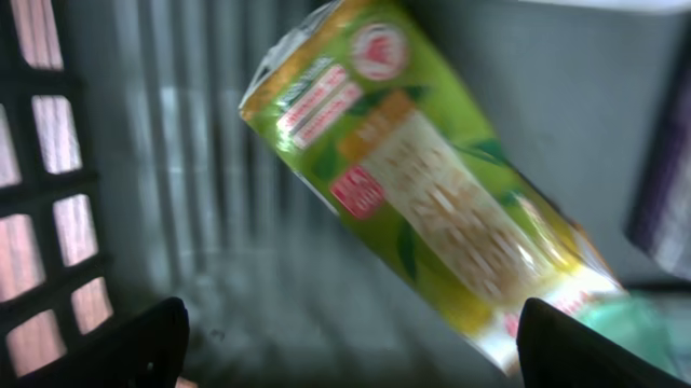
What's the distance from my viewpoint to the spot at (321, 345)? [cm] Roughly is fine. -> 16
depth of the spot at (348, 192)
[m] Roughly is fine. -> 0.10
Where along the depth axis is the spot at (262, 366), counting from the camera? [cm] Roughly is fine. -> 17
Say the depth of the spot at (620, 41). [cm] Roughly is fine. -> 13
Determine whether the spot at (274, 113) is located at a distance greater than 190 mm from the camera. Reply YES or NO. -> NO
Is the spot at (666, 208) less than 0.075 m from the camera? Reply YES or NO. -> NO
